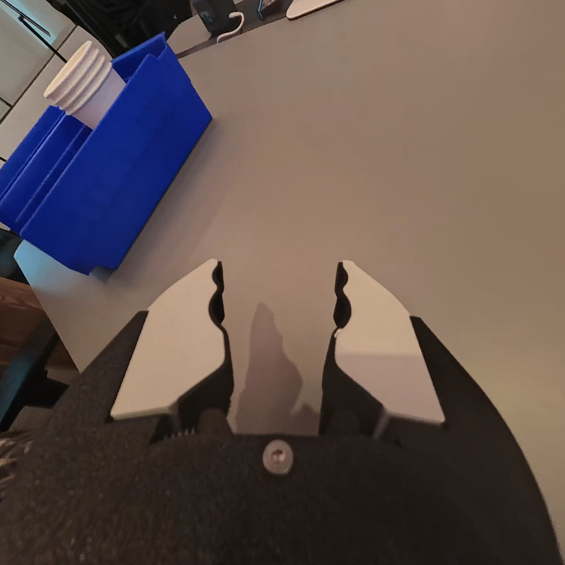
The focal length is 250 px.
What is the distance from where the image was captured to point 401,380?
2.70 inches

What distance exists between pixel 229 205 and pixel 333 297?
6.51 inches

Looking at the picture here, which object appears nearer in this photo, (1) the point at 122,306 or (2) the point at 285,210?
(2) the point at 285,210

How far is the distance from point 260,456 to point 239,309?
6.74 inches

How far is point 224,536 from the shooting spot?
0.132ft

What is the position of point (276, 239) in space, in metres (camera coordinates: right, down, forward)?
(-0.005, -0.039, 0.227)

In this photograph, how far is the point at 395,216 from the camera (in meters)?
0.182

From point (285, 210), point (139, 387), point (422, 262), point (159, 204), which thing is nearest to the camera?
point (139, 387)

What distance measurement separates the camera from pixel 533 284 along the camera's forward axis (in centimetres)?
13.1

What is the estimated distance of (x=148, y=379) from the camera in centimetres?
6.7

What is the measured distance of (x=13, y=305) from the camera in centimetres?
64.3

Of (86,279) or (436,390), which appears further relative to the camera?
(86,279)

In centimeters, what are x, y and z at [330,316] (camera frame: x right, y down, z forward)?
(3.3, 2.3, 17.6)

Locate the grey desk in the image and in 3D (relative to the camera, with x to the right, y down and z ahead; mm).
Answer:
(404, 141), at (97, -113, 202)

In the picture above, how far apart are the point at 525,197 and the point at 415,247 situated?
0.205 ft

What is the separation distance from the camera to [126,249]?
34.1 cm

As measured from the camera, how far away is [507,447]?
56 mm

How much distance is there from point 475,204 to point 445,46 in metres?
0.168
